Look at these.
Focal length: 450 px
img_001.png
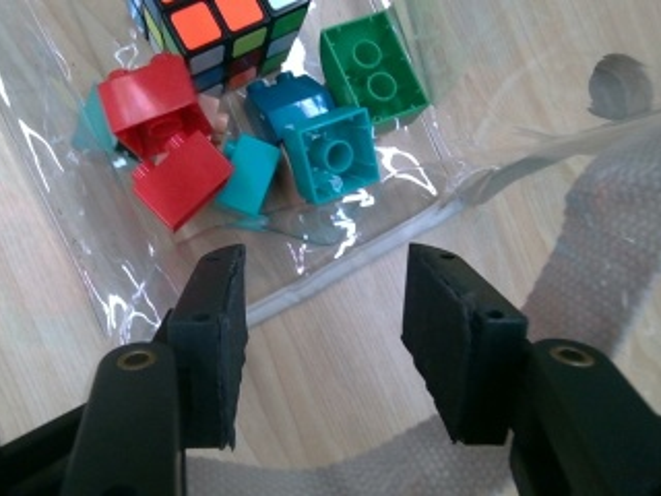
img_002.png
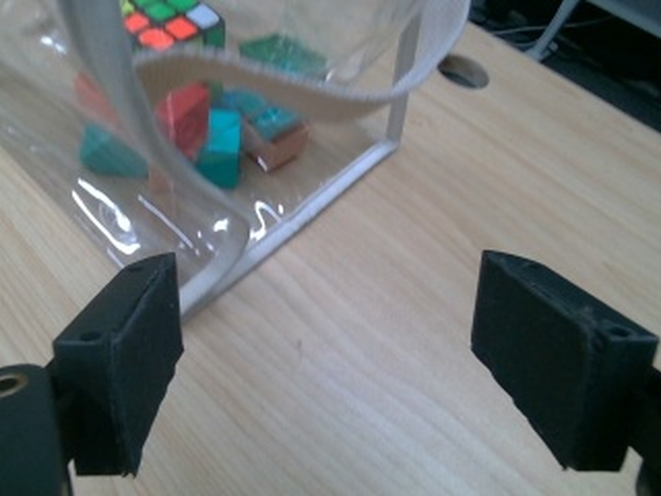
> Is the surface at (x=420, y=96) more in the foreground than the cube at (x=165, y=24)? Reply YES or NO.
NO.
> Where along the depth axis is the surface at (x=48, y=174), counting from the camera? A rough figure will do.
23cm.
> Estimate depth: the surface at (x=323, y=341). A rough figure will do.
22cm.
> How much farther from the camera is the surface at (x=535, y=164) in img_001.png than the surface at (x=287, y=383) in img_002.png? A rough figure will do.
7cm.
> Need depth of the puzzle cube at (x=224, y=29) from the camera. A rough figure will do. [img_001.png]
16cm.
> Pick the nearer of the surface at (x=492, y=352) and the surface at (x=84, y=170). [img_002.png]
The surface at (x=492, y=352).
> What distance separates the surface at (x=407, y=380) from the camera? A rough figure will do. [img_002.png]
22cm.
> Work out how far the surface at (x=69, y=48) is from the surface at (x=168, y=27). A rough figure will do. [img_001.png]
7cm.
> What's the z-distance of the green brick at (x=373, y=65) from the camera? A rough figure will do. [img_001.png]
20cm.
